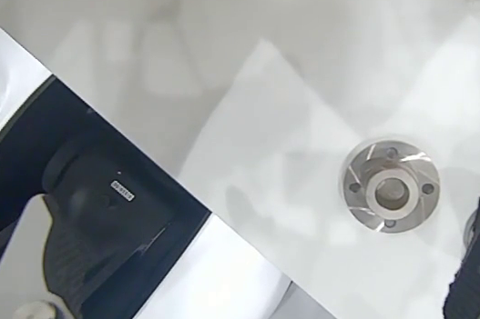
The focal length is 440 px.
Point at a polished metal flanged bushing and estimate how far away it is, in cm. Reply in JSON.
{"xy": [390, 184], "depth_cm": 25.2}
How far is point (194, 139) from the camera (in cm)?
29.1
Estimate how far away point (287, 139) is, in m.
0.277
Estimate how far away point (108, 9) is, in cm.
28.7
